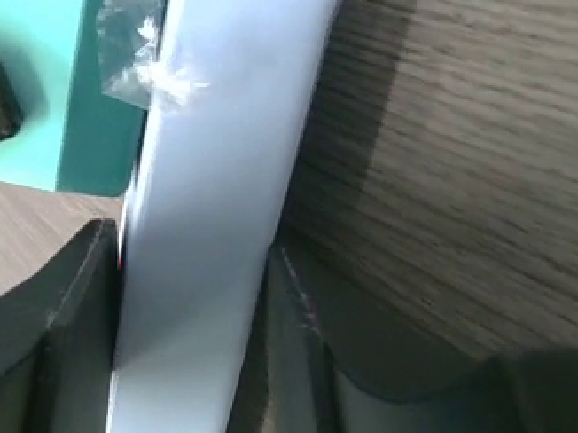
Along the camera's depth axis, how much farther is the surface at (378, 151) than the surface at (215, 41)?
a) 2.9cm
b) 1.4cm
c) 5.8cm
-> a
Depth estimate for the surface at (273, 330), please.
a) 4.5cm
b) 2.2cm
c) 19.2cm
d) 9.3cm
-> d
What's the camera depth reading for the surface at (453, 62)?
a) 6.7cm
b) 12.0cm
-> b
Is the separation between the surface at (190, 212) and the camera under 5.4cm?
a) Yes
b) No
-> b
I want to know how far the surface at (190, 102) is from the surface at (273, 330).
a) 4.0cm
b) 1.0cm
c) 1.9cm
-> a
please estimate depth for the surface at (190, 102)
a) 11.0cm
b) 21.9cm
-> a
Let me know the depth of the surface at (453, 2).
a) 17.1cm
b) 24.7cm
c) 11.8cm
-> c
